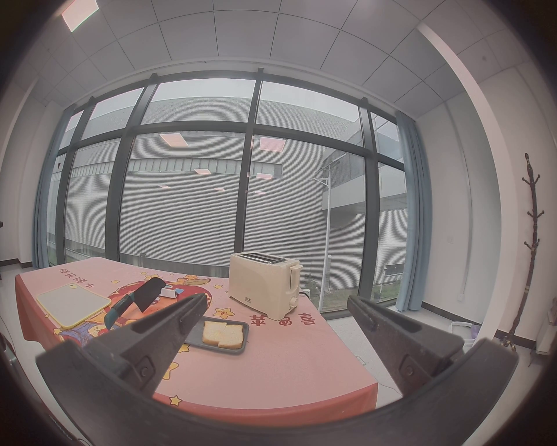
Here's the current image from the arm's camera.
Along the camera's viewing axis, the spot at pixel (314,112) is 1.51m out.
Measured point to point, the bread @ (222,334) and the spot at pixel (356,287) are 1.76m apart.
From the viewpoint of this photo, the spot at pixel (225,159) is 1.39m away.
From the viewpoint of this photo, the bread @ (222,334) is 0.29m away.
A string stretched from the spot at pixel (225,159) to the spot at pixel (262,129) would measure 0.48m.
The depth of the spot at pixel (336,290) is 1.55m.
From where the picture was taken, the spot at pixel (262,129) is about 1.35m away.
